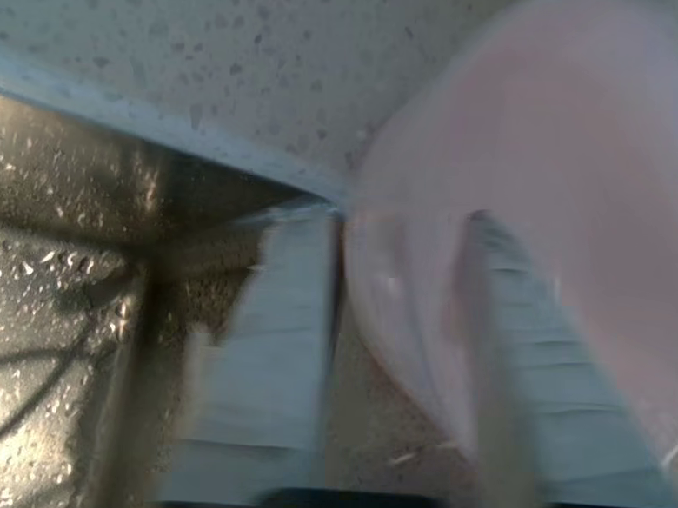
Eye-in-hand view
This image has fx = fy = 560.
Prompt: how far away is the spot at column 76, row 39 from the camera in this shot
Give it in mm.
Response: roughly 131 mm

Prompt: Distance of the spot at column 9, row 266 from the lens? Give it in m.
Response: roughly 0.31 m

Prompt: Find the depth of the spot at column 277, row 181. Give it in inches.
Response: roughly 6 in

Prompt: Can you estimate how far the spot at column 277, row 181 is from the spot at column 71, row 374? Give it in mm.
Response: roughly 234 mm

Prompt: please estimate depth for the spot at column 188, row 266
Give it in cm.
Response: roughly 30 cm

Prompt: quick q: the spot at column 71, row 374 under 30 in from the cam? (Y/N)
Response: Y

